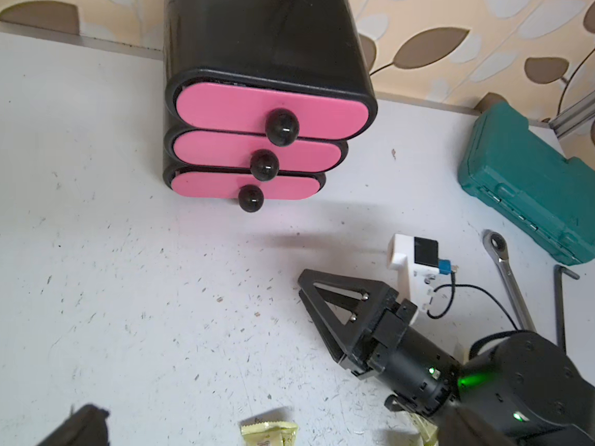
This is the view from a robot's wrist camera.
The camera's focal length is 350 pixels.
Depth of pixel (248,156) from the viewer, in centimetres? 35.4 cm.
From the camera's point of view, is pixel (109,89) more than 30 cm away? Return a boolean. True
pixel (21,73) further than 80 cm from cam
Return a boolean. False
I want to know how far pixel (311,9) is from the camera. In centimetres, please. 33.7 cm.
